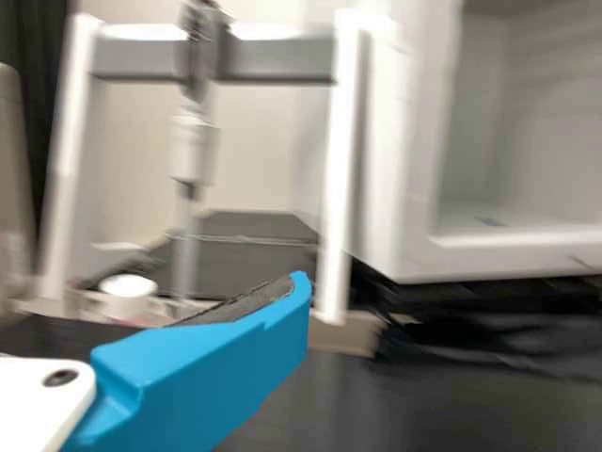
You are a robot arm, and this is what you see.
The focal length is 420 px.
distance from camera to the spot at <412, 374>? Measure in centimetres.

31.2 cm

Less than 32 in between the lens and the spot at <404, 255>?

Yes

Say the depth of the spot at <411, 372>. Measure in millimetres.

315 mm

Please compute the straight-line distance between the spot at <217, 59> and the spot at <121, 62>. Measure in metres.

0.088 m

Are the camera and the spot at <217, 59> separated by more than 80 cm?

No

